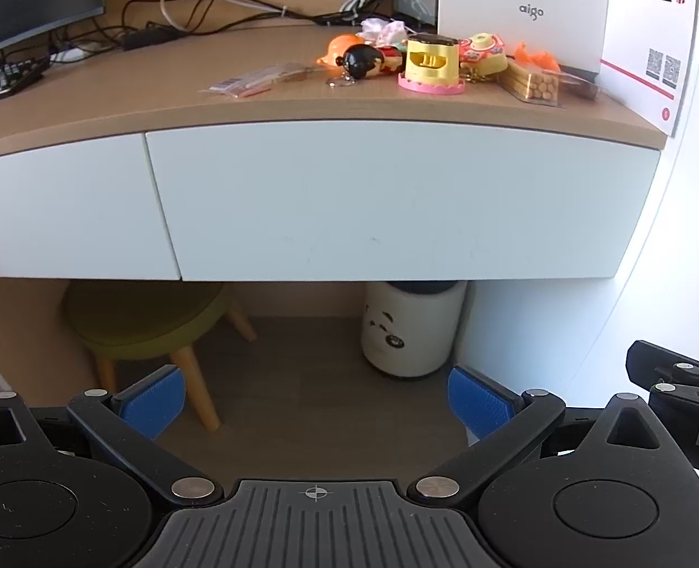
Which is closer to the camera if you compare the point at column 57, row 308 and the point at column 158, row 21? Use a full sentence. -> In the depth comparison of the point at column 57, row 308 and the point at column 158, row 21, the closer one is the point at column 158, row 21.
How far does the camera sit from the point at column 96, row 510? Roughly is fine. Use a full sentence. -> The camera is separated from the point at column 96, row 510 by 5 centimeters.
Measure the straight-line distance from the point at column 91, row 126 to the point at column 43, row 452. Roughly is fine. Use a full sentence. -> The actual distance between the point at column 91, row 126 and the point at column 43, row 452 is close to 32 centimeters.
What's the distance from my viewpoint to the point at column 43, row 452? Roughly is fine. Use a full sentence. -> Looking through the camera, the point at column 43, row 452 is about 6 centimeters away.
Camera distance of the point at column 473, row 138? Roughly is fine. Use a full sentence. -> The point at column 473, row 138 appears at a camera distance of 32 centimeters.
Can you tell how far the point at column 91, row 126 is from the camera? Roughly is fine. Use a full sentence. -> The point at column 91, row 126 appears at a camera distance of 28 centimeters.
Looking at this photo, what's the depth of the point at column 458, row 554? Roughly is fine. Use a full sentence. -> Seen from the camera, the point at column 458, row 554 lies at a depth of 5 centimeters.
